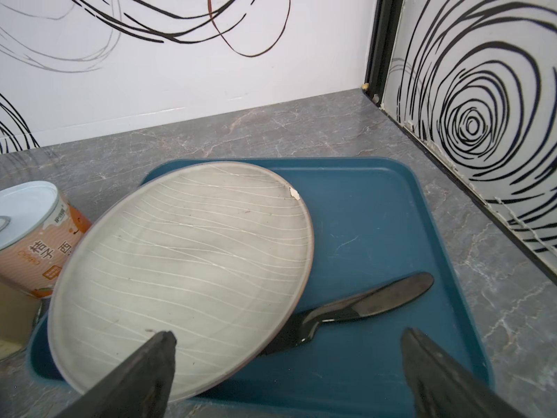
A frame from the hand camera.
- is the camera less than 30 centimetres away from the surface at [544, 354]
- Yep
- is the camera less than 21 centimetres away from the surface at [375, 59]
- Nope
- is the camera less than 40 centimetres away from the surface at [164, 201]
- Yep
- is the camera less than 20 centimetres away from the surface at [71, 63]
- Nope
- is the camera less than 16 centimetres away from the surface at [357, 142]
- Nope
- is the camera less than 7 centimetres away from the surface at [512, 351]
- Nope
